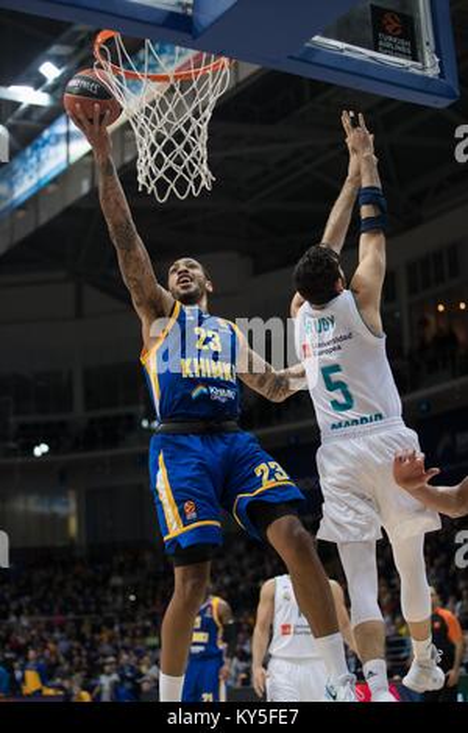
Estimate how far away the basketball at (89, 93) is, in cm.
573.4
